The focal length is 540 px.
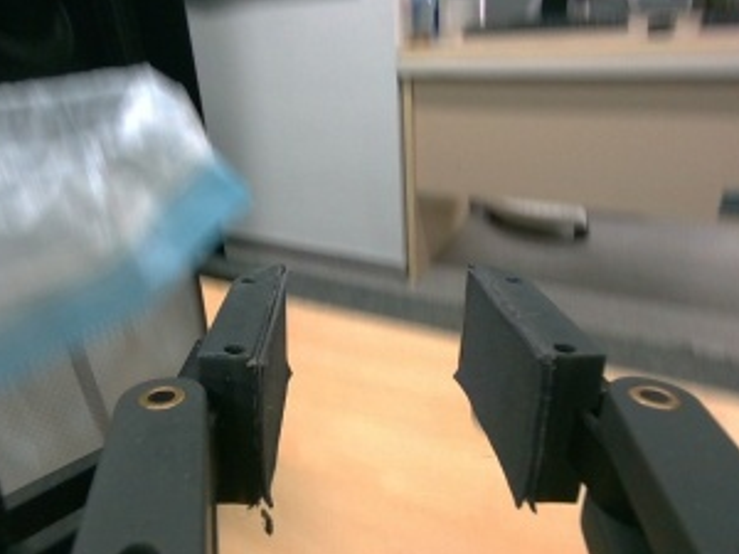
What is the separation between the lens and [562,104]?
1.357 meters

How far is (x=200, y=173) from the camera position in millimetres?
247

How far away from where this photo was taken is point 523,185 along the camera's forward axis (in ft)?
4.934

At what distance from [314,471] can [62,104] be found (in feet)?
1.071

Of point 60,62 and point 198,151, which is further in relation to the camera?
point 60,62

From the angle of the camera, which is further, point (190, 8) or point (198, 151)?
point (190, 8)

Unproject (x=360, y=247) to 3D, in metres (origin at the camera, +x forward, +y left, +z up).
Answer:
(1.824, 0.033, 0.101)

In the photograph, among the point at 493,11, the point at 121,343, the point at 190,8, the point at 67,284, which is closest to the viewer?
the point at 67,284

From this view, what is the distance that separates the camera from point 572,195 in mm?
1457

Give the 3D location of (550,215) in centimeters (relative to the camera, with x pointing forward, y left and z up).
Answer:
(201.0, -65.9, 22.7)

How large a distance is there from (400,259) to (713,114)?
91.3 centimetres

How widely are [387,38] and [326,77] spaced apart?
224 millimetres

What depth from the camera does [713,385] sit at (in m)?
1.348

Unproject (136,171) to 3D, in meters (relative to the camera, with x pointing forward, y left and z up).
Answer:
(0.225, 0.101, 0.046)

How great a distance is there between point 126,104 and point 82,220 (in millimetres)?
188

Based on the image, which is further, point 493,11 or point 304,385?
point 493,11

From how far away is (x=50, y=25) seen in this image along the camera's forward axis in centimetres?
136.5

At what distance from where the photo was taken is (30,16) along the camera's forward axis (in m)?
1.313

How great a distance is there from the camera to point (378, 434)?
44.2 cm

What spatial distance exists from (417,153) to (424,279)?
1.457 feet

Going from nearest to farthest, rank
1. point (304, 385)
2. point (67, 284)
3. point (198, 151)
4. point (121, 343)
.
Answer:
point (67, 284) → point (198, 151) → point (121, 343) → point (304, 385)

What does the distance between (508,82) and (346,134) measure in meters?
0.497

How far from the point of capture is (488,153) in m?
1.501
